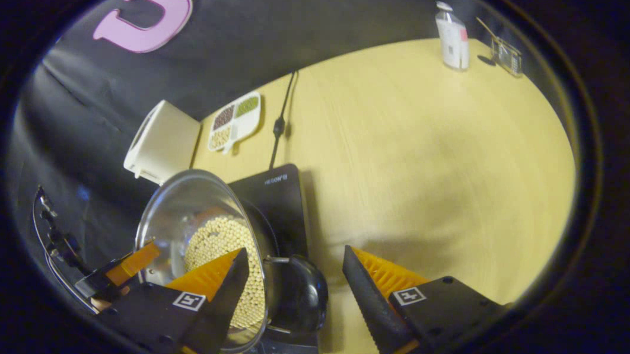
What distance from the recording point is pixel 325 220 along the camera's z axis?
0.848 feet

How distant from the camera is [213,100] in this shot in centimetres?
44.6

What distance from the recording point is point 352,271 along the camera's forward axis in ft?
0.410

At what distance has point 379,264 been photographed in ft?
0.377

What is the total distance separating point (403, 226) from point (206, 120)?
58.8cm

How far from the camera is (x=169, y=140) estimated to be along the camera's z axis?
0.365 m

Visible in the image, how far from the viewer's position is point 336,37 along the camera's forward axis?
0.329 meters

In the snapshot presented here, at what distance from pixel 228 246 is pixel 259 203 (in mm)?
87

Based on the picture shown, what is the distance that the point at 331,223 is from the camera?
0.830 feet

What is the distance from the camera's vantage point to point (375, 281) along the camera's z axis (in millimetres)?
94

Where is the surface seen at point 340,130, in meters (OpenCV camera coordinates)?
(0.043, -0.086, 0.304)

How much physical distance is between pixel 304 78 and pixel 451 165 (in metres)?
0.370

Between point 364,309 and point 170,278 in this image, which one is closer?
point 364,309

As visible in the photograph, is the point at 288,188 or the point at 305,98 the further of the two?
the point at 305,98

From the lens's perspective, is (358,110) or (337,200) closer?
(337,200)

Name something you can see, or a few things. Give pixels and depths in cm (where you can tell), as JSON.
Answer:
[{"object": "small bottle", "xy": [451, 37]}, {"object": "glass holder", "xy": [505, 52]}, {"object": "pot", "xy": [177, 218], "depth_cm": 24.9}, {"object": "cooktop", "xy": [276, 203], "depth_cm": 23.6}]

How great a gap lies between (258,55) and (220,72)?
0.109 meters

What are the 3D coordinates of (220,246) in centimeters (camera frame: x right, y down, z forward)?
(-13.5, 11.8, 23.5)
